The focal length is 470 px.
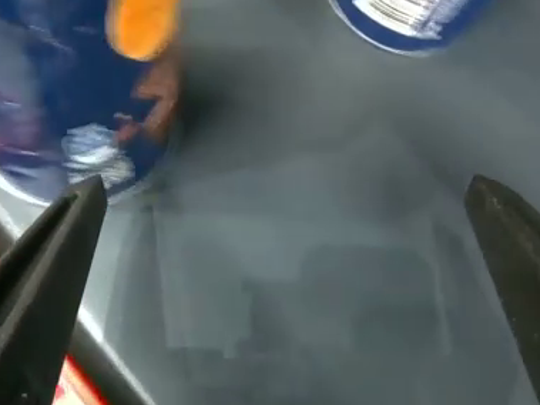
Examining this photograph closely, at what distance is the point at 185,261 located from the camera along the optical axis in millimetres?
148

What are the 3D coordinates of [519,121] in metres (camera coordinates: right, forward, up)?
(0.106, 0.204, 0.034)

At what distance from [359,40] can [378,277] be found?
9.8 centimetres

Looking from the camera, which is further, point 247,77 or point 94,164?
point 247,77

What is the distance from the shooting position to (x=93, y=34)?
0.083 meters

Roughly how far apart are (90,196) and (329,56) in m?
0.117

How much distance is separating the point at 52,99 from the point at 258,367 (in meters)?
0.096

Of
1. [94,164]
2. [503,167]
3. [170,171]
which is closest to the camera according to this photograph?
[94,164]

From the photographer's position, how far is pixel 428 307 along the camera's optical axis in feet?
0.540

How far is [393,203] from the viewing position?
0.175m

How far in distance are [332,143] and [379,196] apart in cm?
2.6

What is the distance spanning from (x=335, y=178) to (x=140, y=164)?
0.231ft

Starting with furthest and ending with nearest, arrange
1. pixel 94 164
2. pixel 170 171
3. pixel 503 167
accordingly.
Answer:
pixel 503 167 > pixel 170 171 > pixel 94 164

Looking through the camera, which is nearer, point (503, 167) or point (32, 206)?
point (32, 206)

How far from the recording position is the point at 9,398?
7.0cm

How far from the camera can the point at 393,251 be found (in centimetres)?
16.8

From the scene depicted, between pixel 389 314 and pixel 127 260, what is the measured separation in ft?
0.290

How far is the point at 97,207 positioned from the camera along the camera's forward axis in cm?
11.8

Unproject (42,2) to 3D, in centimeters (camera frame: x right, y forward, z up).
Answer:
(-3.5, 7.0, 3.1)

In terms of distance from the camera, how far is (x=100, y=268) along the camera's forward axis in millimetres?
140

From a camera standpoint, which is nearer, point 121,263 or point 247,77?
point 121,263

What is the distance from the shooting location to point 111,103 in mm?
104

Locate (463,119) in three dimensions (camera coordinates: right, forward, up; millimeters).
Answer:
(79, 197, 34)
